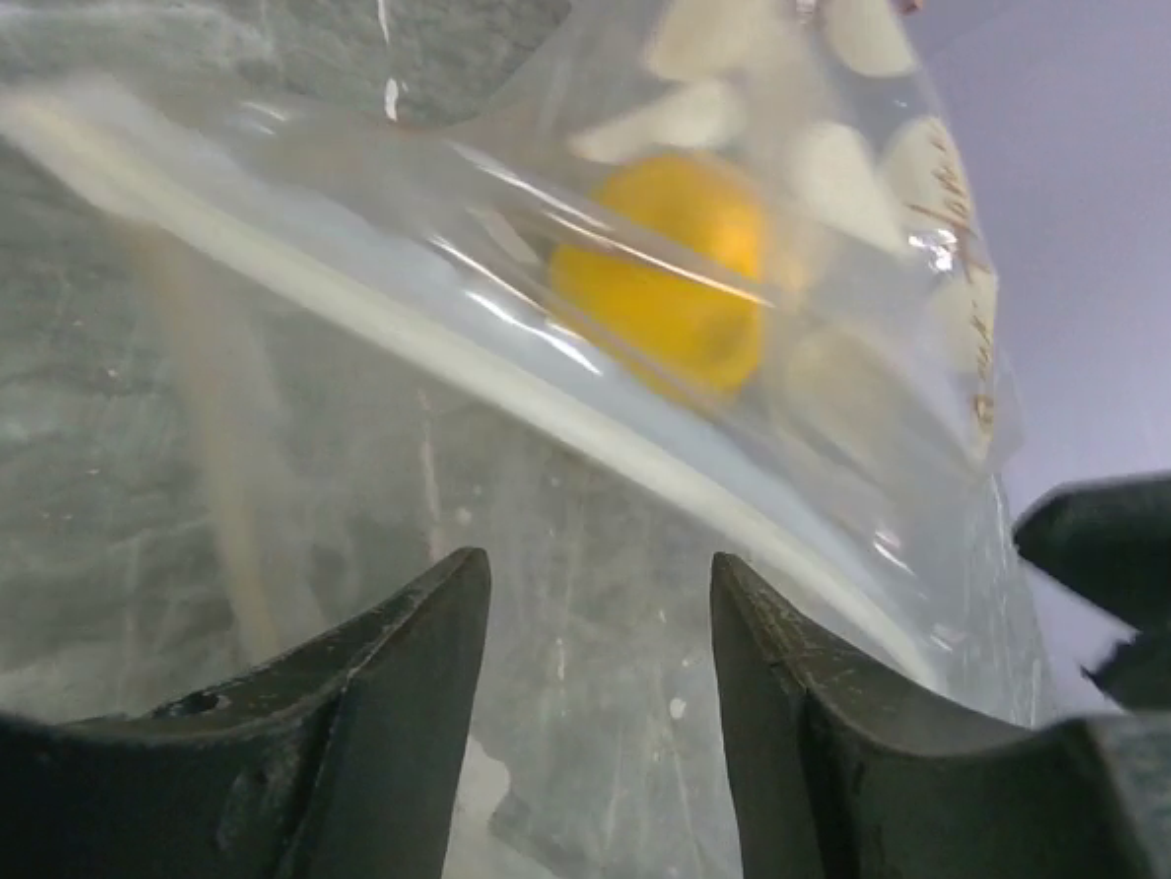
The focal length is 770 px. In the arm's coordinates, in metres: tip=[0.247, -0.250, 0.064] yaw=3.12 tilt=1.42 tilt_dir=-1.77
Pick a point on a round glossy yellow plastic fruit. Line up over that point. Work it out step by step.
Round glossy yellow plastic fruit: at (698, 334)
Where the gripper would land: (446, 625)
Gap right in the picture ~ 0.044 m
Gap up in the picture ~ 0.091 m
Picture right, in the arm's axes = (cos(yaw), sin(yaw)) = (cos(3.12), sin(3.12)) = (-1.000, 0.022)
Picture up, in the arm's axes = (-sin(yaw), cos(yaw)) = (-0.022, -1.000)
Move = gap right * picture right + gap up * picture up = 0.044 * (-1.000, 0.022) + 0.091 * (-0.022, -1.000) = (-0.046, -0.090) m
Goal = tip + move = (0.247, -0.250) + (-0.046, -0.090) = (0.201, -0.340) m
Distance to move = sqrt((-0.046)**2 + (-0.090)**2) = 0.101 m
Lined up before moving (within 0.02 m)? 0.101 >= 0.02, so no
